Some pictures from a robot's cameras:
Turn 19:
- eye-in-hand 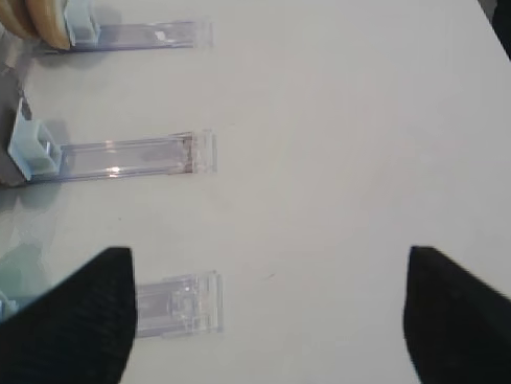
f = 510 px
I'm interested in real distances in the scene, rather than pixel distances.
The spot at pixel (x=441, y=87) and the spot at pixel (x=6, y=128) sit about 348 millimetres from each other.
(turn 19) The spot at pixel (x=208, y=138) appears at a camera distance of 414 millimetres.
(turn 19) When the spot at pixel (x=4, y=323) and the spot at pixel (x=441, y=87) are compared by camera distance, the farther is the spot at pixel (x=441, y=87).
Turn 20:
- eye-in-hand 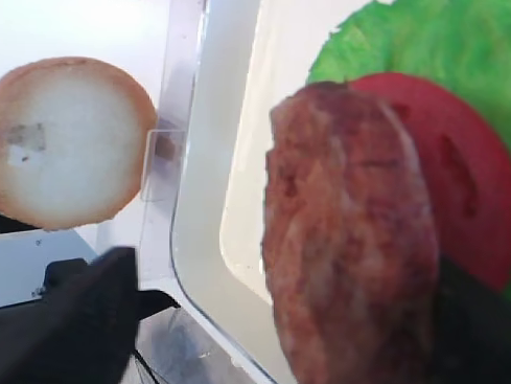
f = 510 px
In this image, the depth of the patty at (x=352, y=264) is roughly 100 millimetres.
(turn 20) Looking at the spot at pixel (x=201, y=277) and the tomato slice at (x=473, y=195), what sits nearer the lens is the tomato slice at (x=473, y=195).
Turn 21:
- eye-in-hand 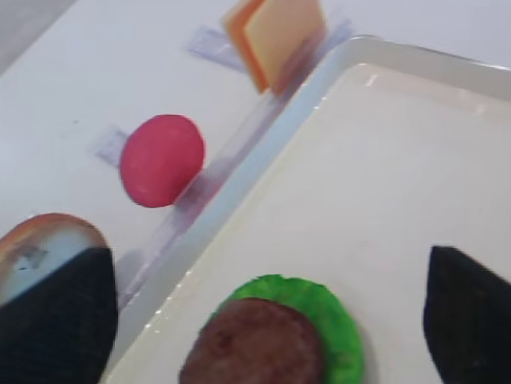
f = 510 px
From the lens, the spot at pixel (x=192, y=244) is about 413 millimetres away.
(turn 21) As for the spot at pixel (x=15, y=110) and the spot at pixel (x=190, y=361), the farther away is the spot at pixel (x=15, y=110).
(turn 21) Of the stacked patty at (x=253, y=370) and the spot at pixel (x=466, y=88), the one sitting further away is the spot at pixel (x=466, y=88).
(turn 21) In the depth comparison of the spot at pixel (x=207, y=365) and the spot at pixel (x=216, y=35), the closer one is the spot at pixel (x=207, y=365).
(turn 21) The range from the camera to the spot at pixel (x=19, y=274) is 378 millimetres.
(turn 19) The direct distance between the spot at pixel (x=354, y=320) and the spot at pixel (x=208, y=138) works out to 184 millimetres.
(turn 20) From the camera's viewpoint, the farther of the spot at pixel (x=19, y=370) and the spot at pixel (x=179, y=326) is the spot at pixel (x=179, y=326).
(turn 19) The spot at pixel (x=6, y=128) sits 360 millimetres from the camera.
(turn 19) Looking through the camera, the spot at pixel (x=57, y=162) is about 392 millimetres away.
